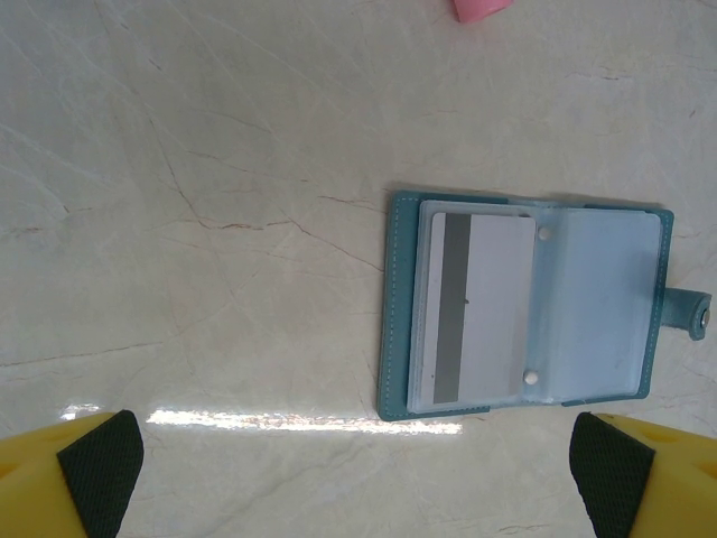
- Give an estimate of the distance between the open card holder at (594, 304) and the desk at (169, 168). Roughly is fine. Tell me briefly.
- About 0.20 m, straight-line.
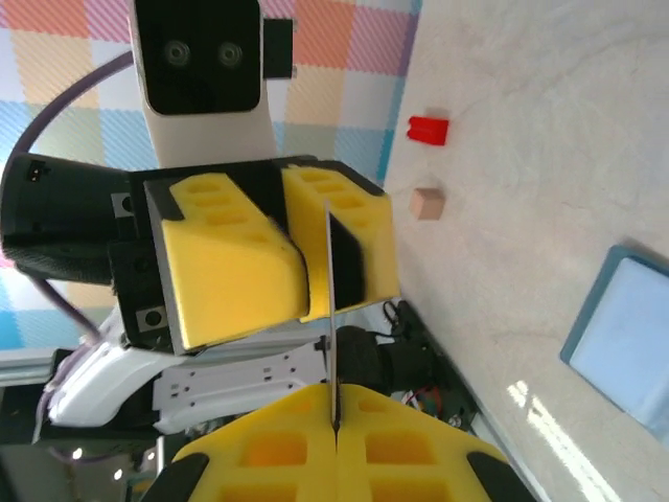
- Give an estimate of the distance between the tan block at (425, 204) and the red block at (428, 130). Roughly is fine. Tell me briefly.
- About 0.09 m, straight-line.
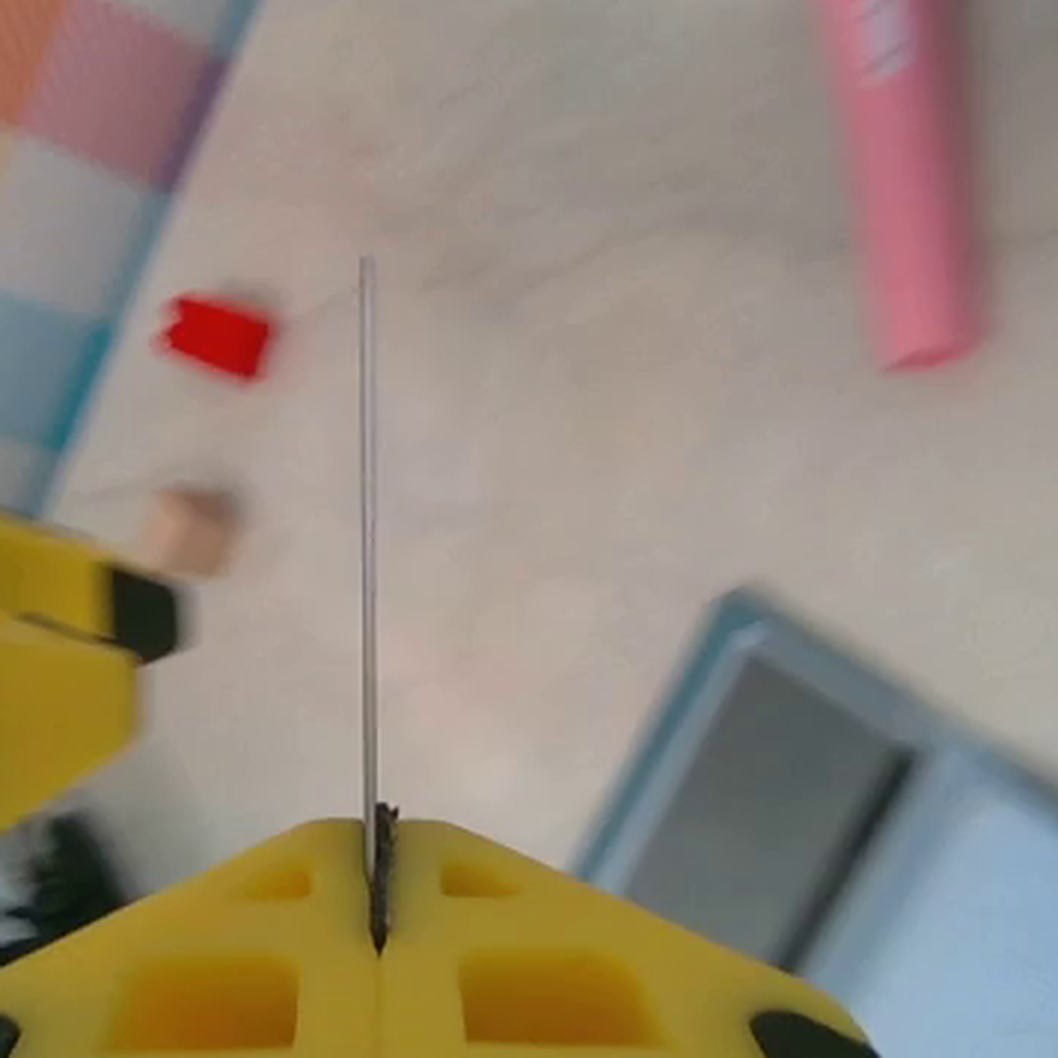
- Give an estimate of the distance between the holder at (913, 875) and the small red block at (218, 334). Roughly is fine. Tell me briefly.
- About 0.36 m, straight-line.
